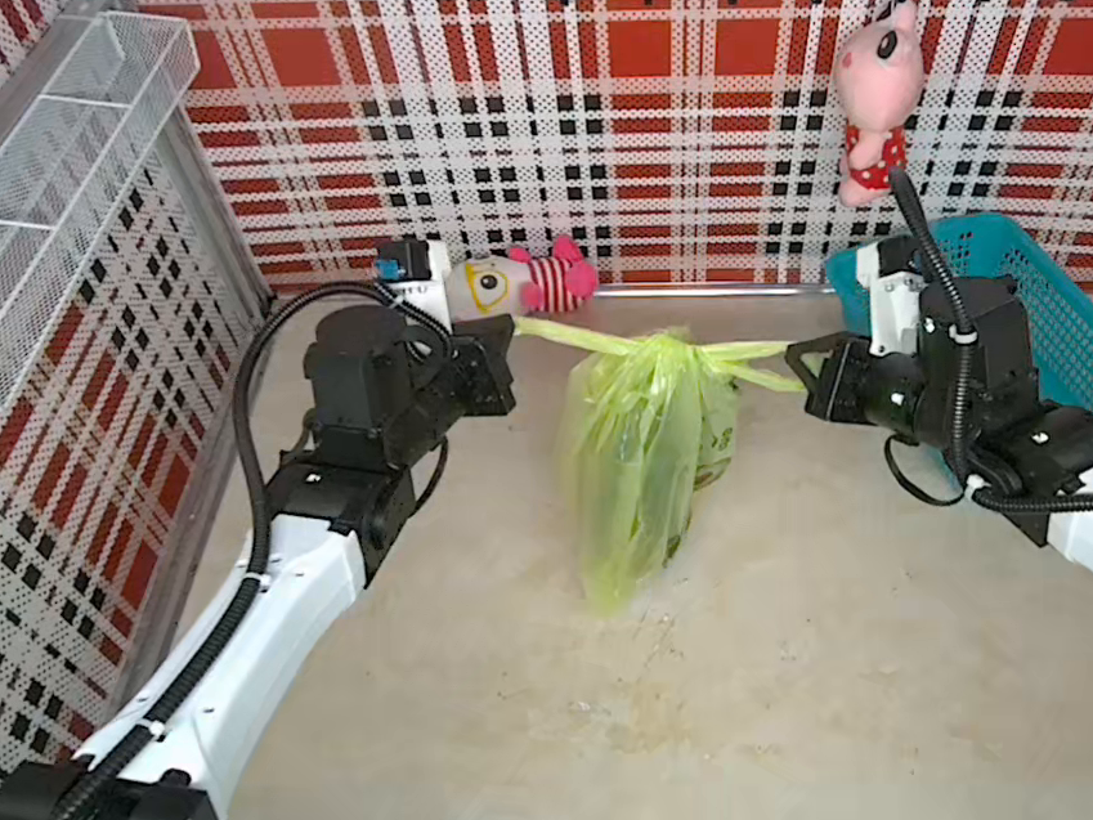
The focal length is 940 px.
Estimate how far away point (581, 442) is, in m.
0.842
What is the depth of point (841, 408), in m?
0.715
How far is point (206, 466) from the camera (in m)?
1.128
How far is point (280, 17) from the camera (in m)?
0.979
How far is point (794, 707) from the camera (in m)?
0.900
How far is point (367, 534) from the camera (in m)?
0.592
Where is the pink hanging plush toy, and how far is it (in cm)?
(878, 65), 92.9 cm
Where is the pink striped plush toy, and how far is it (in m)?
(556, 286), 1.166 m
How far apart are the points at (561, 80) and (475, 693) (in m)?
0.653
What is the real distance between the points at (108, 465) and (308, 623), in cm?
56.4
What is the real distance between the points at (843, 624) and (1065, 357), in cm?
43.4
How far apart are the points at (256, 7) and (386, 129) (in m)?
0.181
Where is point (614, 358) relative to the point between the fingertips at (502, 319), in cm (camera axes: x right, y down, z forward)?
9.6, 3.3, 0.6
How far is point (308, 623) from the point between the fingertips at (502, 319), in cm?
34.0
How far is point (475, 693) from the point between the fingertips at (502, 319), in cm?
36.4
